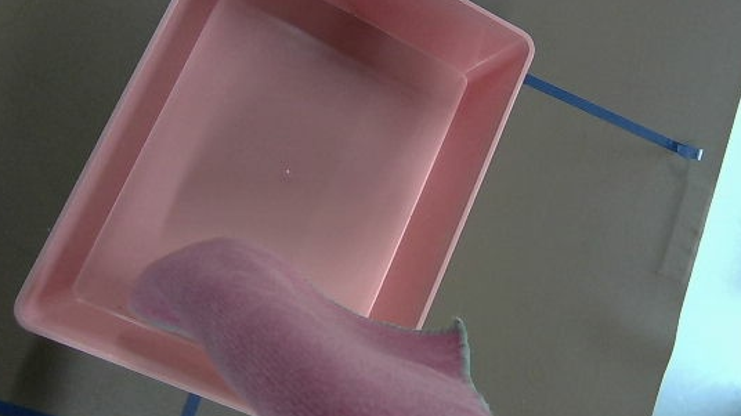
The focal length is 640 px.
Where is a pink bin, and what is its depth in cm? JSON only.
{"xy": [313, 111], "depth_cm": 53.8}
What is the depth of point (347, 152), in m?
0.543
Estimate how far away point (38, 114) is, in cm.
48.7
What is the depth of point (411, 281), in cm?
49.1
